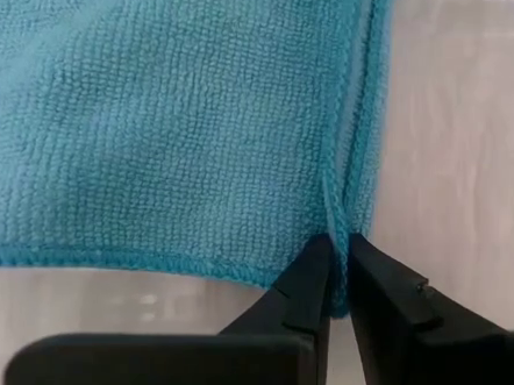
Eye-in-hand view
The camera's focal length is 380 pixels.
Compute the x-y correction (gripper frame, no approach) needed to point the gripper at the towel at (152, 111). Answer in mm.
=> Aligning the claw with the towel at (152, 111) in the gripper's own frame takes 52 mm to the left and 41 mm up.
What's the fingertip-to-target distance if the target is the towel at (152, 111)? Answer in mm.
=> Distance from the claw tips to the towel at (152, 111) is estimated at 68 mm.
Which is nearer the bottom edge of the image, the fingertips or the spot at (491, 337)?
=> The spot at (491, 337) is nearer the bottom of the image than the fingertips.
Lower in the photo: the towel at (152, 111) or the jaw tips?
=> In the photo, the jaw tips appear lower than the towel at (152, 111).
